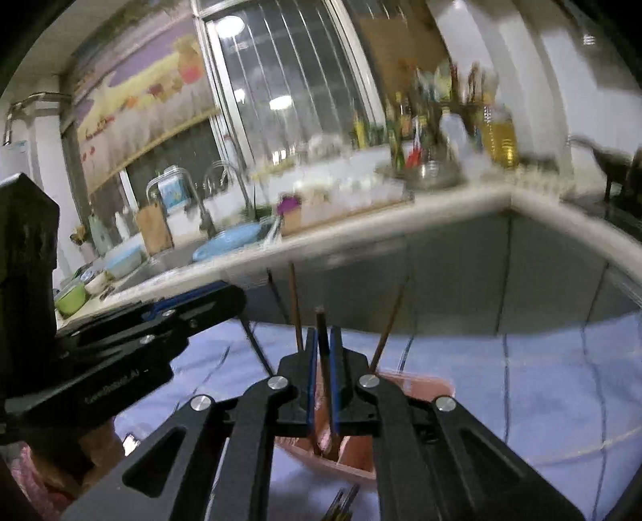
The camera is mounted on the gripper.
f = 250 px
Not the pixel distance, the real one: how far is the surface at (119, 211) from the surface at (132, 332)? Reply in plain English.
Between the surface at (119, 211) and the surface at (132, 332), the distance is 156.8 centimetres.
Please report the distance between the lens and the surface at (274, 64). Reply in plain English.
Measured from the camera, the surface at (274, 64) is 95.8 centimetres away.
What's the camera depth reading for the surface at (119, 211)? Reply in plain English.
In camera coordinates, the surface at (119, 211) has a depth of 107.5 centimetres.
Tell me the distance from the viewpoint to the surface at (441, 273). Reply in plain English.
The camera is separated from the surface at (441, 273) by 66.0 centimetres.
Estimate how far from the lens the surface at (220, 115) is. Reply in plain English.
The depth of the surface at (220, 115) is 94.5 centimetres.
Estimate depth: the surface at (132, 332). Reply in plain English.
The z-distance from the camera to the surface at (132, 332) is 8.1 centimetres.
